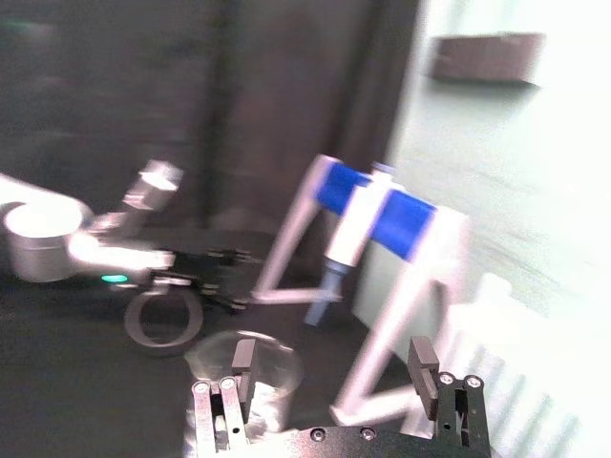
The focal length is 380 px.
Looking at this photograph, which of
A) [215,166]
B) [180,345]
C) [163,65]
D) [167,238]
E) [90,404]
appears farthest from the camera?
[215,166]

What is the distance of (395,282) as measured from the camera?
1.00m

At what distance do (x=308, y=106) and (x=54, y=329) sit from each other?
72.0 centimetres

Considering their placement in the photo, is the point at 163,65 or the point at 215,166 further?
the point at 215,166

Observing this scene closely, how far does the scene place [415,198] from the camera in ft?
1.47

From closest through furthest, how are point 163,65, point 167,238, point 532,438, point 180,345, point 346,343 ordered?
1. point 532,438
2. point 180,345
3. point 346,343
4. point 163,65
5. point 167,238

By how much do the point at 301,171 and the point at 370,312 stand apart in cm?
45.7

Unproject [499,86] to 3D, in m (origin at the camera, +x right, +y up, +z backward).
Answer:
(0.400, 0.295, -0.765)

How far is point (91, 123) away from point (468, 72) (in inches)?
31.76

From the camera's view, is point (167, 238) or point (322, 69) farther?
point (322, 69)

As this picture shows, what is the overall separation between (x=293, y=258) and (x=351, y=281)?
0.28 m

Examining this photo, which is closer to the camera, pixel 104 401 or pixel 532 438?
pixel 532 438

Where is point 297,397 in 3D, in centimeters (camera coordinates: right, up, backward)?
(-1.0, -21.6, -48.1)

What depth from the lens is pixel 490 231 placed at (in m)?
0.78

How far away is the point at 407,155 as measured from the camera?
3.271 feet

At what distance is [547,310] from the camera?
67.6cm

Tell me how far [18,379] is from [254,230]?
2.128ft

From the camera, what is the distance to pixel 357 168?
3.407 feet

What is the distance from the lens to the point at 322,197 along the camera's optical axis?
60.3cm

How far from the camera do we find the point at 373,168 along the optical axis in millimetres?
1044

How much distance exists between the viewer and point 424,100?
0.95m

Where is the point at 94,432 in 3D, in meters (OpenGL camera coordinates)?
(-0.213, -0.205, -0.375)

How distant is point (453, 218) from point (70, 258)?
0.45 m
